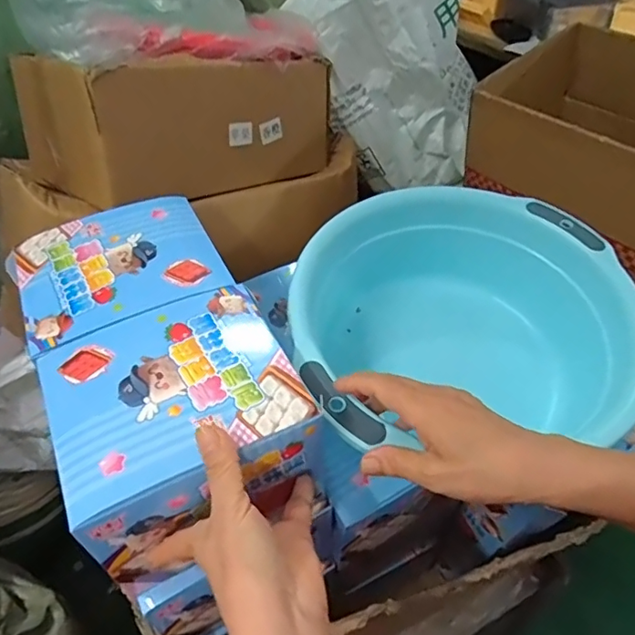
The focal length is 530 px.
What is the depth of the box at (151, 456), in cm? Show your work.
Edge pixels: (65, 507), (311, 397)
Actual size ≈ 19.6 cm
Apparent size = √((311 − 65)² + (507 − 397)²) = 269 px
Distance from the camera = focal length × actual size / apparent size = 530 × 19.6 / 269 = 38.6 cm
